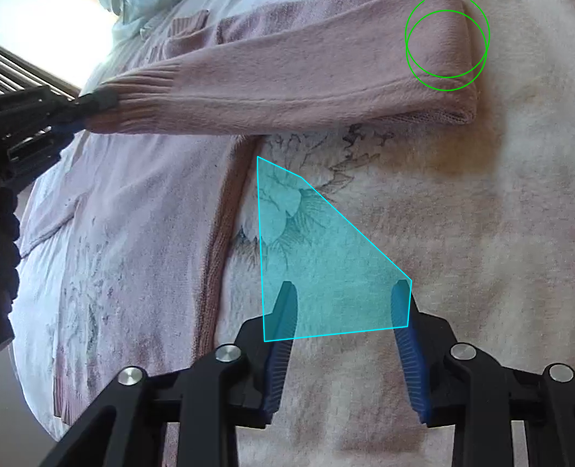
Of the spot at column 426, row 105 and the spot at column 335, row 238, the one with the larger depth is the spot at column 335, row 238.
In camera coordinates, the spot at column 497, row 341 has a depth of 130 mm.
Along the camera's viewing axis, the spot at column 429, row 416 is 65 mm out.
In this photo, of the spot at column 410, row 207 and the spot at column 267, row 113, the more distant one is the spot at column 267, row 113.
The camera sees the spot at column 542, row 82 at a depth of 136 mm.
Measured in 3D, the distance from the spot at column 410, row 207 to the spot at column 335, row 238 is 47 mm.
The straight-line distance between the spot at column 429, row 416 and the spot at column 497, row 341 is 93 mm.
